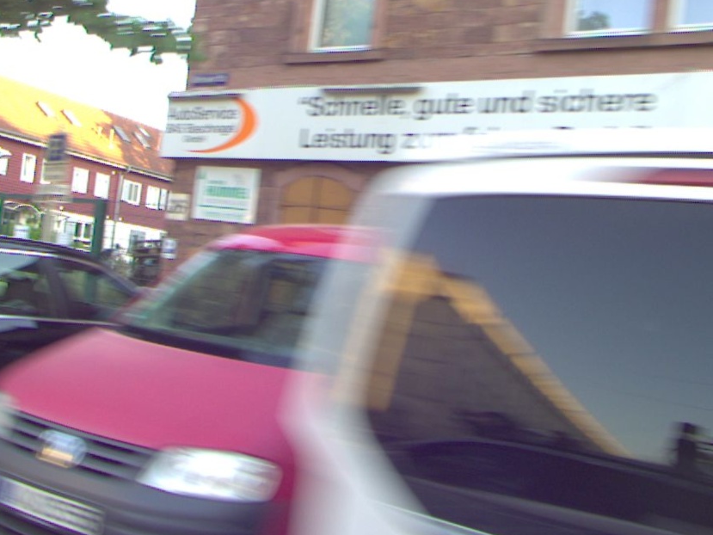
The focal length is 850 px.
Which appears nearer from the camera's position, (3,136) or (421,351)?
(421,351)

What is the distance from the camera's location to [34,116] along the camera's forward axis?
133ft

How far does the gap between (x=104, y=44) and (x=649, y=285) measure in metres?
6.05

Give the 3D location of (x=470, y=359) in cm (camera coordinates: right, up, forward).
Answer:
(22, -17, 165)

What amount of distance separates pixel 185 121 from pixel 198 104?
14.3 inches

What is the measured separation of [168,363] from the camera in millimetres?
3853

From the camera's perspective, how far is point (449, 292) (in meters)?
1.76

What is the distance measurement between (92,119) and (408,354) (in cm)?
4720

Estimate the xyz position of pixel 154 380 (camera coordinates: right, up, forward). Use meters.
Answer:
(-0.88, -0.48, 3.65)

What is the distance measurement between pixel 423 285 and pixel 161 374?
7.23 feet

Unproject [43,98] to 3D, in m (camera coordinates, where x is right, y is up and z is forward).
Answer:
(-16.32, 8.46, 43.36)

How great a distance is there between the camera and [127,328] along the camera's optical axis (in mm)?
4432

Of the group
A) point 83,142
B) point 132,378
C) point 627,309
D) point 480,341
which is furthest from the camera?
point 83,142

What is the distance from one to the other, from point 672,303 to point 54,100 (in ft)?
153

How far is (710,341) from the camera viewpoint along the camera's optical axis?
152cm

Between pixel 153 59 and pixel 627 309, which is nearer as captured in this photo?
pixel 627 309

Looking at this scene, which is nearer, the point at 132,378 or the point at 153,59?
the point at 132,378

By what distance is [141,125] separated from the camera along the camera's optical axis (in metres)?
51.1

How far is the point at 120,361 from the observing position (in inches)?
153

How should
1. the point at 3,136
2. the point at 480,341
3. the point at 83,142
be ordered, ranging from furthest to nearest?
the point at 83,142
the point at 3,136
the point at 480,341

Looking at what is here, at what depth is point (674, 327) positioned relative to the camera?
1.56 m

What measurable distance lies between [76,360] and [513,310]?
9.14 ft

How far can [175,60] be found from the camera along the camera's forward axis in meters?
7.13
